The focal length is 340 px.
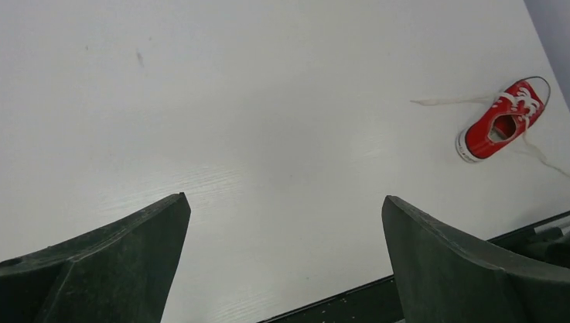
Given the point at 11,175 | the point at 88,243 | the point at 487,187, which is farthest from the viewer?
the point at 487,187

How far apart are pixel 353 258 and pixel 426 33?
1.500ft

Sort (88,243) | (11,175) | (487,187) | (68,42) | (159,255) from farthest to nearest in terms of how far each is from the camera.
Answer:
(487,187) → (68,42) → (11,175) → (159,255) → (88,243)

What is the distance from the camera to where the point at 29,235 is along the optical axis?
0.44 meters

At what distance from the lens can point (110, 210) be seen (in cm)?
46.8

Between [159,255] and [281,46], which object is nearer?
[159,255]

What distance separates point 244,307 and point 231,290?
3.1 cm

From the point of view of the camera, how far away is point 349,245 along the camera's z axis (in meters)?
0.53

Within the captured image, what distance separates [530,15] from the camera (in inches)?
29.88

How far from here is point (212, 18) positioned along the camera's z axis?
0.56m

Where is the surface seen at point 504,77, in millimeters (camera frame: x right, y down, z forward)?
(456, -173, 675)

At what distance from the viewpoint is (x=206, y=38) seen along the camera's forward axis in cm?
55.0

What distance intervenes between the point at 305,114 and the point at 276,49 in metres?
0.12

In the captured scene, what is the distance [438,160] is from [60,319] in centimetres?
62.1

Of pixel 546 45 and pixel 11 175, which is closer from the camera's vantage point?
pixel 11 175

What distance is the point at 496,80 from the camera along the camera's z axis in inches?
26.29

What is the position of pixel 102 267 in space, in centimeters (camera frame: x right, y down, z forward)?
(-4.6, 2.7, 8.6)

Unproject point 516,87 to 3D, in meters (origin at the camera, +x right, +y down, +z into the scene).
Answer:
(0.439, -0.141, 0.616)

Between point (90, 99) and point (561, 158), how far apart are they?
87.6 cm

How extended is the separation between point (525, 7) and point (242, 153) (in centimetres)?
72.4

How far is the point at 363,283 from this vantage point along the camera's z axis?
0.52 m

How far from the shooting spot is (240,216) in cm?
50.4

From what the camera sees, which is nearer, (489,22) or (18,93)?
(18,93)
